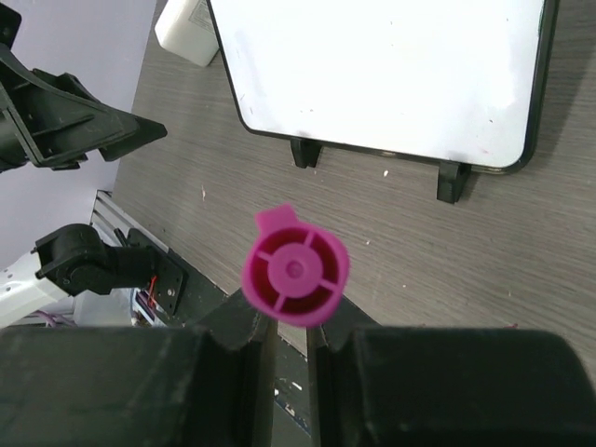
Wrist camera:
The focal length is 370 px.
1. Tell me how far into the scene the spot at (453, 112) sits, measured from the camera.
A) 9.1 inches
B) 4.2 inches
A
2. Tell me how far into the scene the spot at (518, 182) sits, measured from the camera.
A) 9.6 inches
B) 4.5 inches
A
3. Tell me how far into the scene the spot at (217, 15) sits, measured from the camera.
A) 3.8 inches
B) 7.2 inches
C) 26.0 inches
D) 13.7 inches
D
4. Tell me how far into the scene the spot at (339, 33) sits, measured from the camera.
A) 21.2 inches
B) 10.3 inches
B
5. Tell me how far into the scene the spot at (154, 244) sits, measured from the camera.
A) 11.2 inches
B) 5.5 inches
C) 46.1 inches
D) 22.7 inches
D
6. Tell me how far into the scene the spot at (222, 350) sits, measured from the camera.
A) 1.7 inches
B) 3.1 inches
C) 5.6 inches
A
